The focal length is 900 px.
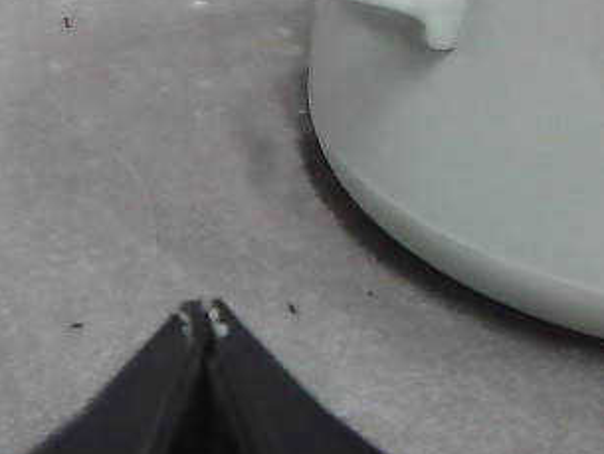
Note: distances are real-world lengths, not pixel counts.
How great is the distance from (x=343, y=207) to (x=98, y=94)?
14.6 centimetres

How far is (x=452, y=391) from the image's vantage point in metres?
0.288

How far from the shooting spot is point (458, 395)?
0.286 meters

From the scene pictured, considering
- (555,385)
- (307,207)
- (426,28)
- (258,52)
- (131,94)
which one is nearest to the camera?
(426,28)

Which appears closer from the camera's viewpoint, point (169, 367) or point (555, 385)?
point (169, 367)

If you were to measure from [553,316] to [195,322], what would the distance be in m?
0.194

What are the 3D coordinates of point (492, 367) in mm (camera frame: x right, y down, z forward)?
(59, 43, 296)

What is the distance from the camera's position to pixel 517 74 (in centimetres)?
24.8

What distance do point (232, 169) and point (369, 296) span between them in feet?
0.306

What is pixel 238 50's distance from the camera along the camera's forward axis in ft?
1.541

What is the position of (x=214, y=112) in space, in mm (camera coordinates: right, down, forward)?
(-41, -54, 419)

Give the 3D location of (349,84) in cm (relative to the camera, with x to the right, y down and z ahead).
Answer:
(1.6, -4.9, 30.9)

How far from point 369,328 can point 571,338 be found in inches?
2.52

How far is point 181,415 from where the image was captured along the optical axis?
10.3 cm

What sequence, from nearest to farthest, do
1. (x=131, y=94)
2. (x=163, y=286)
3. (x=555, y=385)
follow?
(x=555, y=385) → (x=163, y=286) → (x=131, y=94)

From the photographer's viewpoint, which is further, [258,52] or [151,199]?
[258,52]

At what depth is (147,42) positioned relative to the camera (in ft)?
1.559

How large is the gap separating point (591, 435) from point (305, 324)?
0.091 meters

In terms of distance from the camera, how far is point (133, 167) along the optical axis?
38.0 cm

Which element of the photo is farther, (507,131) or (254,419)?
(507,131)

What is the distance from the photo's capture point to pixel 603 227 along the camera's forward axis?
0.850 feet

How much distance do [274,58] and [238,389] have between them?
0.374 m

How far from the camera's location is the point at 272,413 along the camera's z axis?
0.318 feet
